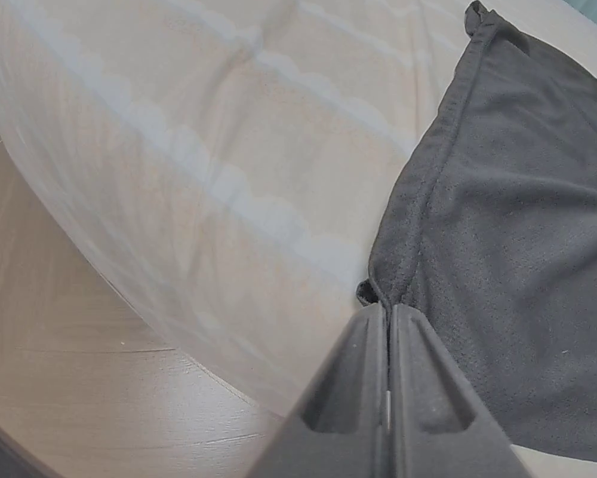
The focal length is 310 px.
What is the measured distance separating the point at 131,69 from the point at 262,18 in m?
0.09

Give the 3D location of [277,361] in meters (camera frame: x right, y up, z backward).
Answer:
(-0.011, -0.057, -0.148)

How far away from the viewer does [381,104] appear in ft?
0.52

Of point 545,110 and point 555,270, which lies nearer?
point 555,270

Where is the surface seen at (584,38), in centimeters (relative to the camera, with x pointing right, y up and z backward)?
(59.5, 40.1, -37.4)

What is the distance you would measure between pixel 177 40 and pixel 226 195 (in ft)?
0.34

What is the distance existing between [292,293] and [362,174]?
2.35 inches

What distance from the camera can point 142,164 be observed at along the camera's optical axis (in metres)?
0.14

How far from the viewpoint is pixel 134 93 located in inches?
5.48

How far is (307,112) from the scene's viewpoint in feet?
0.48

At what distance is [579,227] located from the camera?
0.414ft

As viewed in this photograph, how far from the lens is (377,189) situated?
0.14 m

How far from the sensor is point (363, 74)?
0.17 meters

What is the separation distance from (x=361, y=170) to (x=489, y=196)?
0.216ft

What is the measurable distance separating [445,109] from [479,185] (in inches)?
2.31

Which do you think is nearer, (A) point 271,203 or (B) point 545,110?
(A) point 271,203

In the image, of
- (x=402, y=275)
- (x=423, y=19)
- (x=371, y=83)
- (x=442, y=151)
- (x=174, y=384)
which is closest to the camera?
(x=402, y=275)

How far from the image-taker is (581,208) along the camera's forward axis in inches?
5.25

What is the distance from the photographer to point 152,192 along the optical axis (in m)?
0.14

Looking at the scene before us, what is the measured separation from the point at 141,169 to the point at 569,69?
40.7 centimetres

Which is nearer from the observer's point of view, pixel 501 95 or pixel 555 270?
pixel 555 270

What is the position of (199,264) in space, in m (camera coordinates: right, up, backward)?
(-0.042, -0.012, -0.138)

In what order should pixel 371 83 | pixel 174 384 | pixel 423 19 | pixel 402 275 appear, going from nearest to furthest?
pixel 402 275
pixel 371 83
pixel 423 19
pixel 174 384
